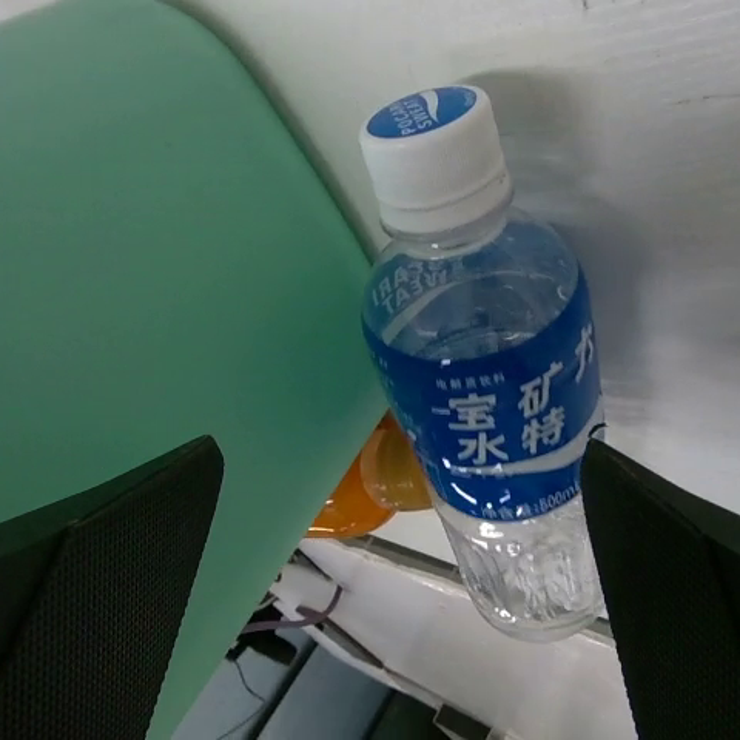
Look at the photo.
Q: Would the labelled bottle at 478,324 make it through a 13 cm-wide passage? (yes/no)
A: Yes
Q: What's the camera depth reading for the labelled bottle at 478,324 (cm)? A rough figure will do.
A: Depth: 14 cm.
